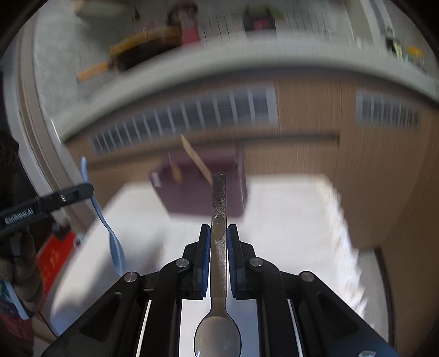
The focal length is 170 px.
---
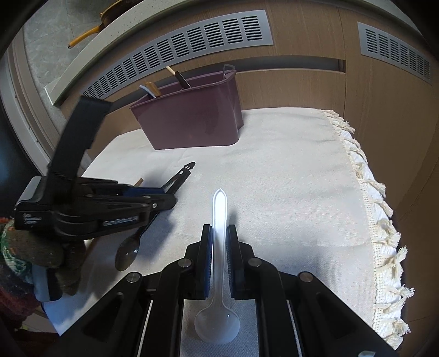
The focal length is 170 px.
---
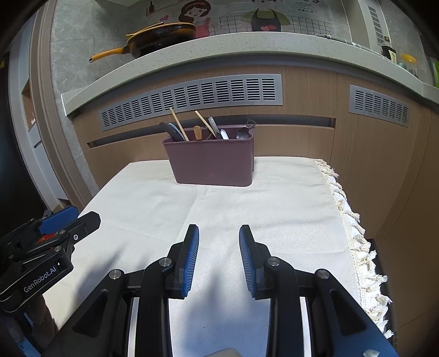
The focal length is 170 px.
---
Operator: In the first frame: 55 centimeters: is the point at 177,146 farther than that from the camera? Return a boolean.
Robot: false
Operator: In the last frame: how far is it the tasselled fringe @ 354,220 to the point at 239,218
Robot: 21.0 centimeters
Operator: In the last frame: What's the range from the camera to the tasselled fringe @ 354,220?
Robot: 22.1 centimeters
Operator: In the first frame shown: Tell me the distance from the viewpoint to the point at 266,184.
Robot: 39.6 centimeters
